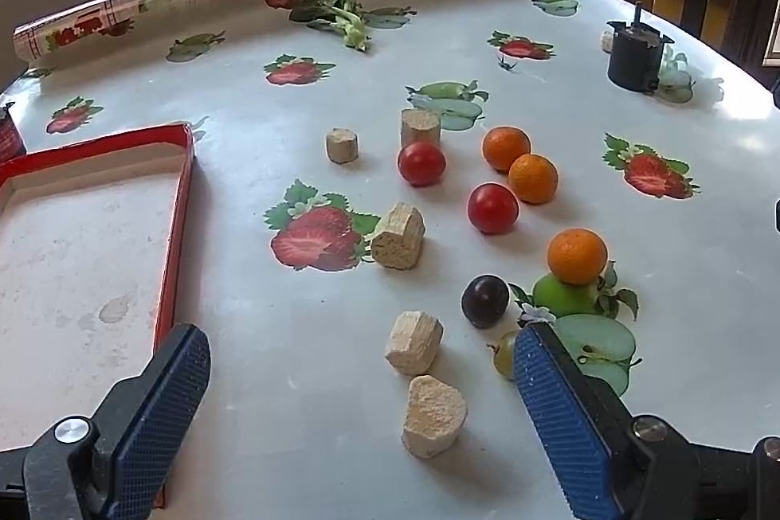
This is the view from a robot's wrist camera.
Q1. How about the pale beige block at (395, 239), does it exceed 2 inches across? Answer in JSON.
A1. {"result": false}

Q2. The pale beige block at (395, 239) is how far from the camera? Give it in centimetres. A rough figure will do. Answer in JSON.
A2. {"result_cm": 28}

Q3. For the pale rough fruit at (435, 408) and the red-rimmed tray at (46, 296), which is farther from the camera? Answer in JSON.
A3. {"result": "red-rimmed tray"}

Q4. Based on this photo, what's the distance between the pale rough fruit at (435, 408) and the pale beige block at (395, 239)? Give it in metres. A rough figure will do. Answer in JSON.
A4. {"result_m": 0.11}

